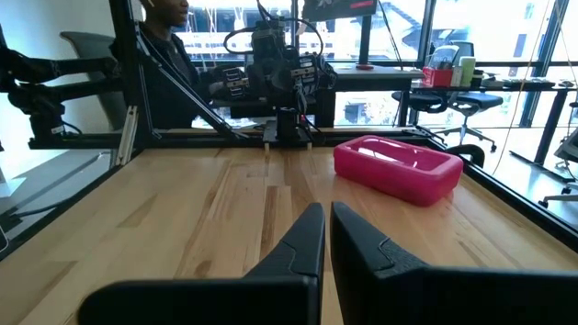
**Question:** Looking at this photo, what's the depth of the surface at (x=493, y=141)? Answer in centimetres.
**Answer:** 320

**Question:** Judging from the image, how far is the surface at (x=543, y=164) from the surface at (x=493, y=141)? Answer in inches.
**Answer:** 23

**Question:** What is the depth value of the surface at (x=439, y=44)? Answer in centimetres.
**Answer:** 345

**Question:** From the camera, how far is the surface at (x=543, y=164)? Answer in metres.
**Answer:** 2.68

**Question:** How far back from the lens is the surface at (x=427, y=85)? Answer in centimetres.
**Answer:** 230

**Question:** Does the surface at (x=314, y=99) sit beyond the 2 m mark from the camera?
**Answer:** Nope.

